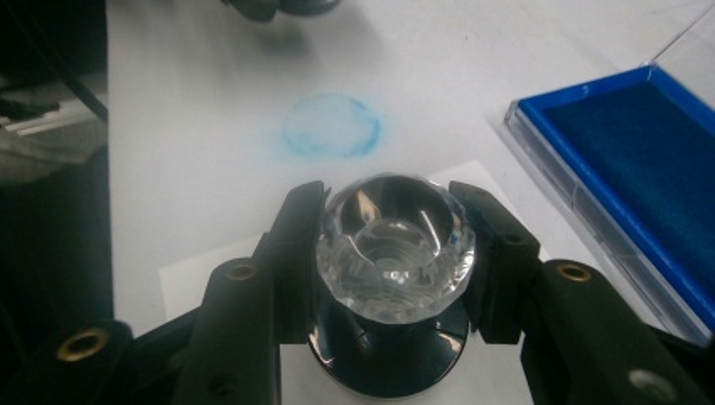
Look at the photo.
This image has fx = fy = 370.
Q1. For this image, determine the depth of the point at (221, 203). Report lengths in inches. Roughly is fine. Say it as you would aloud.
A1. six inches

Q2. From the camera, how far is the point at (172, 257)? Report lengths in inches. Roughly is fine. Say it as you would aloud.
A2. six inches

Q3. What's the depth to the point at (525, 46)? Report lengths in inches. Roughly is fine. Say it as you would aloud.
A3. nine inches

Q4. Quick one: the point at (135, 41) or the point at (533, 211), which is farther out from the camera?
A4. the point at (135, 41)

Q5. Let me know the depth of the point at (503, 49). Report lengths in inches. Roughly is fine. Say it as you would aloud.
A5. nine inches

